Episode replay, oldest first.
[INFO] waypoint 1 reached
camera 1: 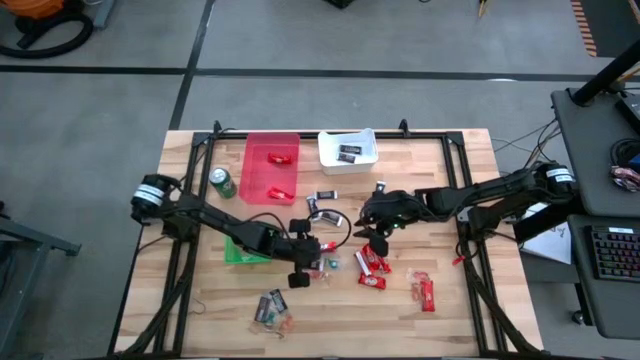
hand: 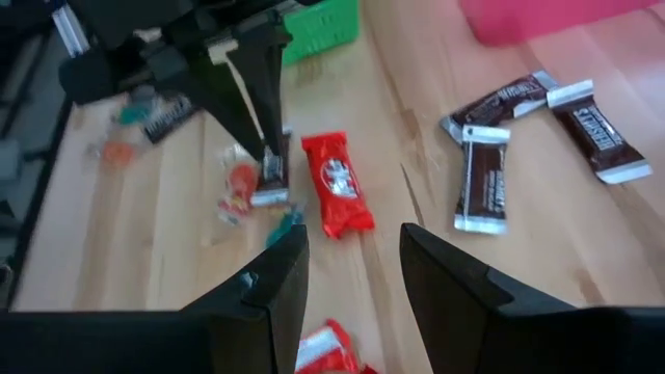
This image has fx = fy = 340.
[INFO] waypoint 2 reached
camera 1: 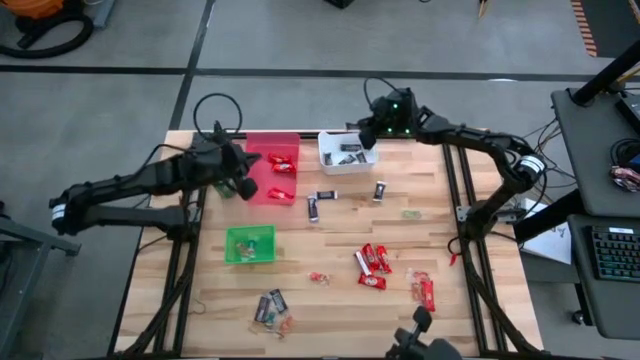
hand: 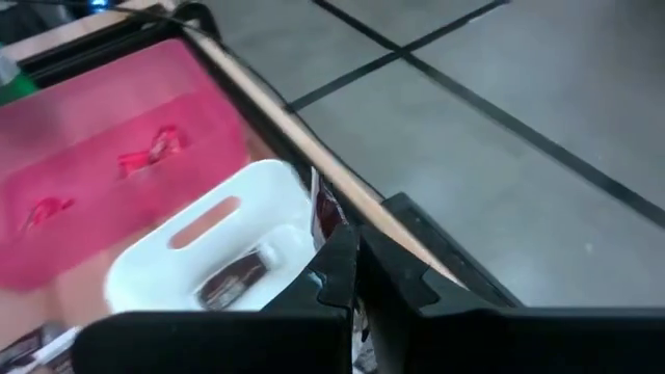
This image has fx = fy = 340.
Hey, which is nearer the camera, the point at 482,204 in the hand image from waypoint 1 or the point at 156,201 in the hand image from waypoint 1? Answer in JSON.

{"estimate": "point at 482,204 in the hand image from waypoint 1"}

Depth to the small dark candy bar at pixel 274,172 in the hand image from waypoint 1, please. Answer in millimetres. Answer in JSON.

{"estimate_mm": 278}

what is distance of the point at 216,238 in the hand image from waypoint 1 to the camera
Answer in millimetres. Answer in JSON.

{"estimate_mm": 277}

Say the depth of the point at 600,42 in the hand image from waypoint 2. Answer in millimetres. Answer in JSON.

{"estimate_mm": 1747}

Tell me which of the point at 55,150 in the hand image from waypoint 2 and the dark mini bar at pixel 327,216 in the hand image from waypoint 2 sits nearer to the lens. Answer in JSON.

{"estimate": "dark mini bar at pixel 327,216 in the hand image from waypoint 2"}

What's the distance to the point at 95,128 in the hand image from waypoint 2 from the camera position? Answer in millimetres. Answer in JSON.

{"estimate_mm": 402}

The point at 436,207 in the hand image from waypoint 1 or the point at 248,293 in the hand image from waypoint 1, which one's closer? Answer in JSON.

{"estimate": "point at 248,293 in the hand image from waypoint 1"}

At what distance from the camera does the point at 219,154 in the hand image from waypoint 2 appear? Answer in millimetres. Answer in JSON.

{"estimate_mm": 307}

